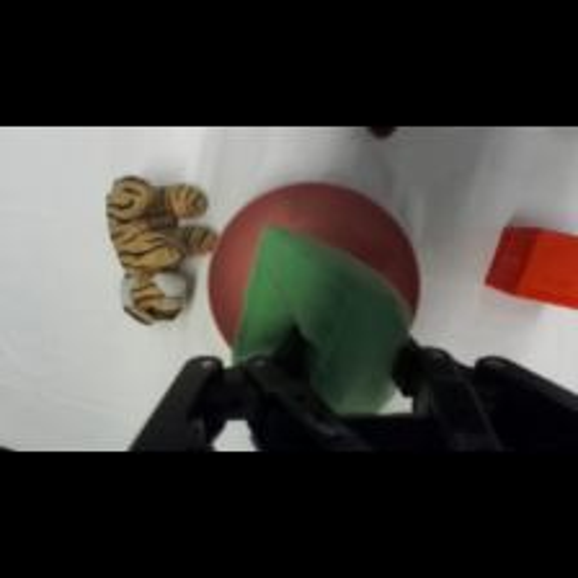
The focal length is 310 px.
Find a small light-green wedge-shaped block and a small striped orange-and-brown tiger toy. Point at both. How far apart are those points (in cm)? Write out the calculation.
Small light-green wedge-shaped block: at (323, 323), depth: about 12.9 cm
Small striped orange-and-brown tiger toy: at (156, 246), depth: about 26.7 cm
Difference in the image plane: about 13.9 cm
Depth difference = 26.7 - 12.9 = 13.8 cm
Distance = sqrt(difference in the image plane^2 + depth difference^2) = sqrt(13.9^2 + 13.8^2) = 19.6 cm
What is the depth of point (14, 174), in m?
0.332
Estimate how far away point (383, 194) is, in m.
0.297
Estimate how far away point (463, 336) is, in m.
0.317
